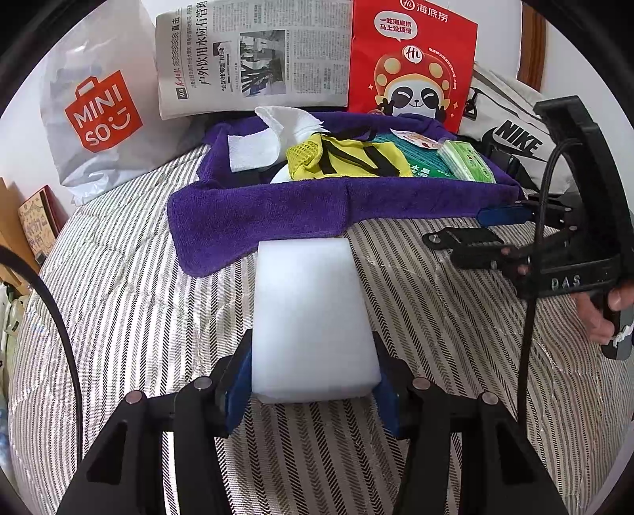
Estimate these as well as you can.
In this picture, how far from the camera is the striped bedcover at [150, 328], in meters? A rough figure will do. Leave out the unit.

0.12

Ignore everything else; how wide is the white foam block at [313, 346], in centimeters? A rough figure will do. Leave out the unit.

5

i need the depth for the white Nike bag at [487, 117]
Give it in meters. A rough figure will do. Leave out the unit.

0.28

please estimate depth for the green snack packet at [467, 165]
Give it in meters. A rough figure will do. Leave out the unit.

0.21

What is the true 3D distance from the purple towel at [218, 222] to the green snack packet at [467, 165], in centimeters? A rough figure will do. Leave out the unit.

25

